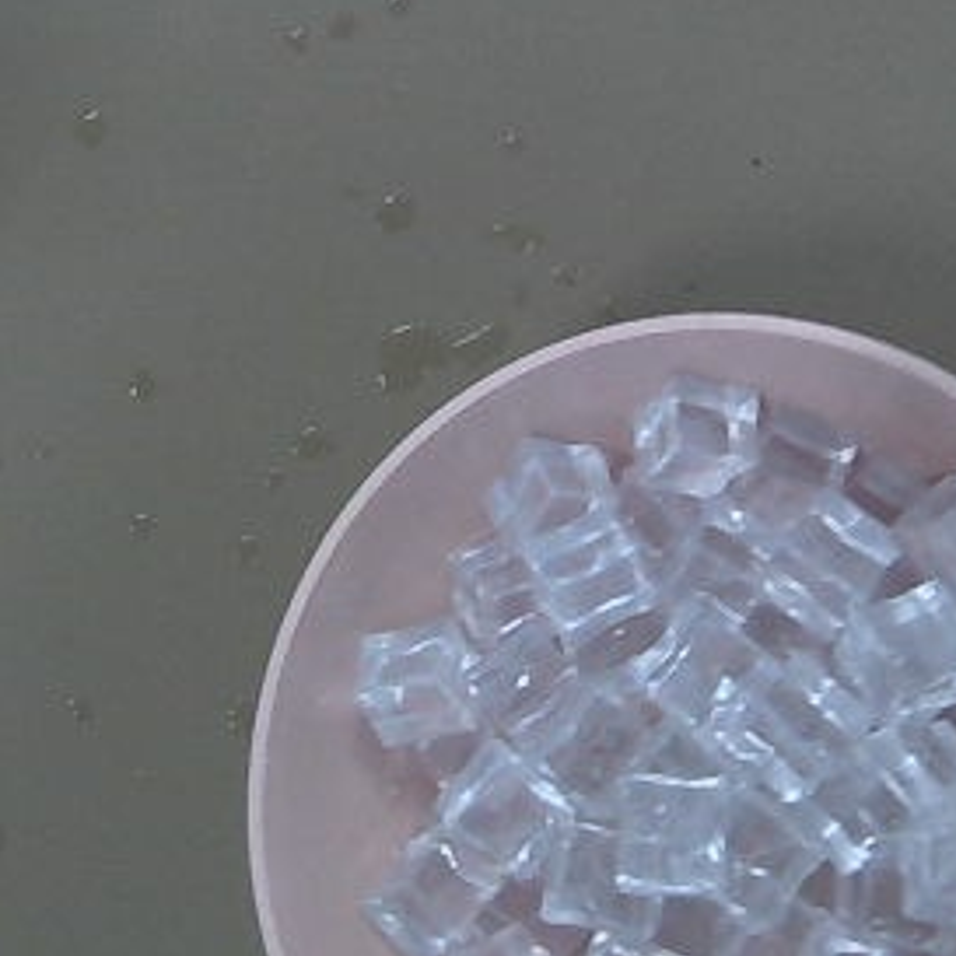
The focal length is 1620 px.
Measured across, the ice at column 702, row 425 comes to 1.1 in.
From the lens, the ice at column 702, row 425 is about 14.4 in away.
